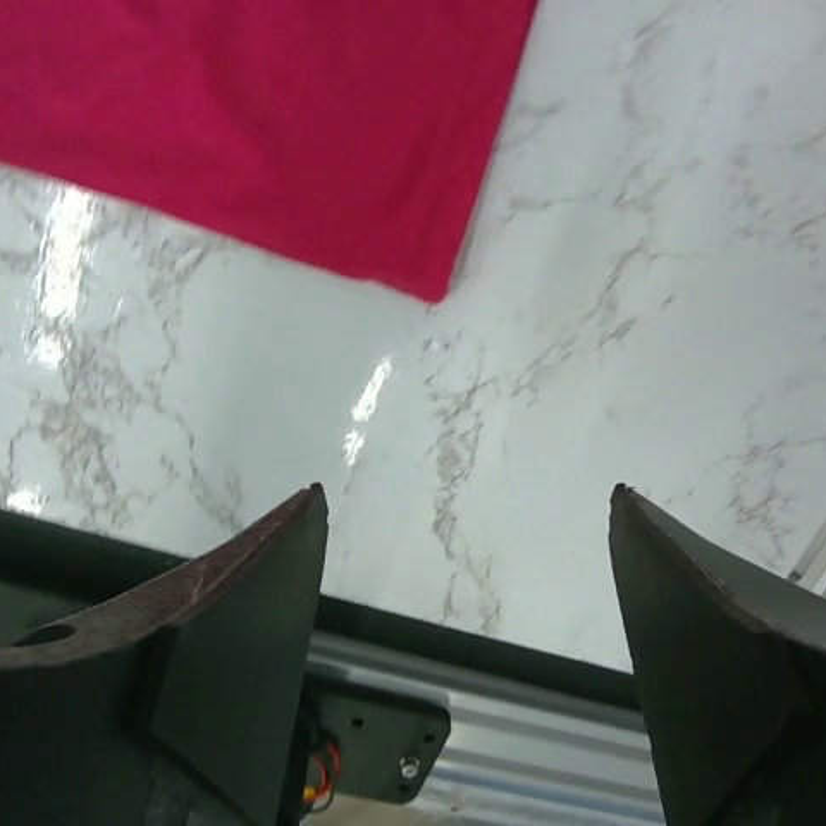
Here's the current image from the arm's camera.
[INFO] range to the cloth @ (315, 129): 24.2 centimetres
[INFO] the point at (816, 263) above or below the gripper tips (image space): above
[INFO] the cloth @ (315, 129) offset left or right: left 5.5 centimetres
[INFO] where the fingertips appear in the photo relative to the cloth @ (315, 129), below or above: below
